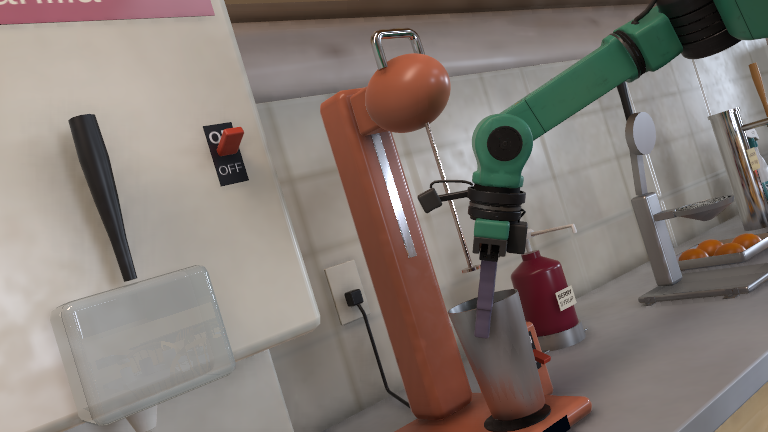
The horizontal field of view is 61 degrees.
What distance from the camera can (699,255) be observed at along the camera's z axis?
1576mm

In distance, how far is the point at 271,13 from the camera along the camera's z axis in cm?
137.5

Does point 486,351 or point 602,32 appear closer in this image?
point 486,351

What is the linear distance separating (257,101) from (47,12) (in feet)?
2.385

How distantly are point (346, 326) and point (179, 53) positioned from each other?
2.450ft

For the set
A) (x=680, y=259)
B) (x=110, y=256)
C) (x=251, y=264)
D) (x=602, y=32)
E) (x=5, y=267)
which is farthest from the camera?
(x=602, y=32)

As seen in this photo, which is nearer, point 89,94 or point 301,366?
point 89,94

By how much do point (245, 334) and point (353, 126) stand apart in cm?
43.5

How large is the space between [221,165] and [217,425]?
27.8cm

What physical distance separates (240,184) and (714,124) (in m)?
1.657

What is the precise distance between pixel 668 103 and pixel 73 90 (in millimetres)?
1952

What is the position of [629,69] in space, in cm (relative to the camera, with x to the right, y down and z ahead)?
(29.9, -17.8, 80.0)

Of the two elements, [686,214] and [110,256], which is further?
[686,214]

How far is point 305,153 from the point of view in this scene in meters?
1.255

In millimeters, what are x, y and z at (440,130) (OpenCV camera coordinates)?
(127, -192, 1475)

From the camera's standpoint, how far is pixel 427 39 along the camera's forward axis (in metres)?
1.545

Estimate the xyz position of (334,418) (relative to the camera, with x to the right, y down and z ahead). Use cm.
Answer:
(-8.9, 36.5, 118.4)

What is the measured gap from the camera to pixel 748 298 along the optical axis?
3.848 feet

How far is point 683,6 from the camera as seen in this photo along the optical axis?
0.745 m

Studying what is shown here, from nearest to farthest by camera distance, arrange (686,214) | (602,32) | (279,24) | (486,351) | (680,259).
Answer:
(486,351)
(686,214)
(279,24)
(680,259)
(602,32)

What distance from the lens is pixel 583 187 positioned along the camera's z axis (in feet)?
5.715

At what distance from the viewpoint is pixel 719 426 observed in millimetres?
790

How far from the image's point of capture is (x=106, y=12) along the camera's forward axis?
55.4 centimetres
